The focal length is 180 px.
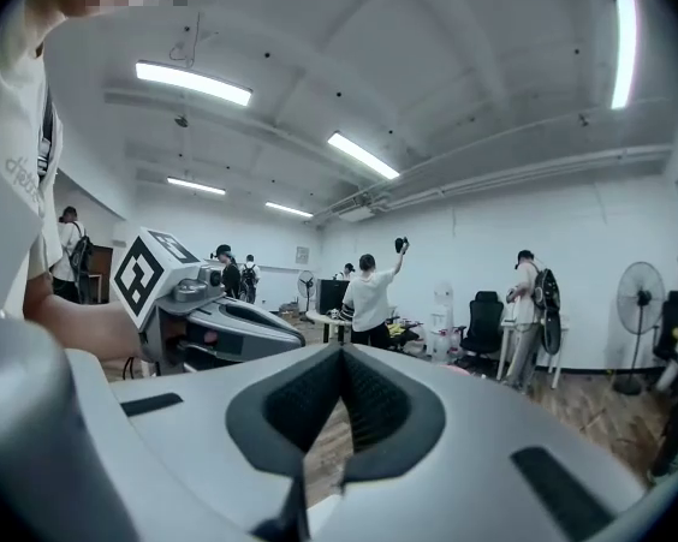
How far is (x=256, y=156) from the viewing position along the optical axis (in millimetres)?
3034

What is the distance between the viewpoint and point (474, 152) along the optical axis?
2284 mm

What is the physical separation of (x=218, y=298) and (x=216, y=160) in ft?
14.470

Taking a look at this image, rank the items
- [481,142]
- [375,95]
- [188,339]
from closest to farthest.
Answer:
[188,339] → [481,142] → [375,95]

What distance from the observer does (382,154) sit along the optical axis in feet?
9.774

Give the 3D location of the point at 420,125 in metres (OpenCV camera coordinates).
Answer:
(1.272, -2.251, 2.195)

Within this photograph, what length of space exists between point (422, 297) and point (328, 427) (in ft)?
8.733

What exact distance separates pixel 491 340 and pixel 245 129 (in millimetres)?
4848

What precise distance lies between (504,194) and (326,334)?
3517mm

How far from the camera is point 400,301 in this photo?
356.8cm

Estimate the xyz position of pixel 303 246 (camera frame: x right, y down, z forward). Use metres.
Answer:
(-1.165, -0.783, 5.864)

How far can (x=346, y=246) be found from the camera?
5.132 m

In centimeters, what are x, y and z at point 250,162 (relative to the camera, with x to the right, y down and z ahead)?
(-186.0, -223.3, 321.0)

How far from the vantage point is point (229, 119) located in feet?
6.594

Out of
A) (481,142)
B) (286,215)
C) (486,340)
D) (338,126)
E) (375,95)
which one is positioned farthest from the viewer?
(286,215)

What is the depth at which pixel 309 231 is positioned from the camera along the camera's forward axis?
5964 mm

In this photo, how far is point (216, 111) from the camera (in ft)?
5.936

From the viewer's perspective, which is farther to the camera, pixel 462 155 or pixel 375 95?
pixel 462 155

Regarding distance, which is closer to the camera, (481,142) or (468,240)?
(481,142)

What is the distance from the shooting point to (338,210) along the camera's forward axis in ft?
14.456

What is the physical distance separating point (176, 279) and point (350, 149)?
2340mm

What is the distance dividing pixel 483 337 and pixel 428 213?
237.1 cm

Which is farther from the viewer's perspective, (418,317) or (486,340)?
(418,317)
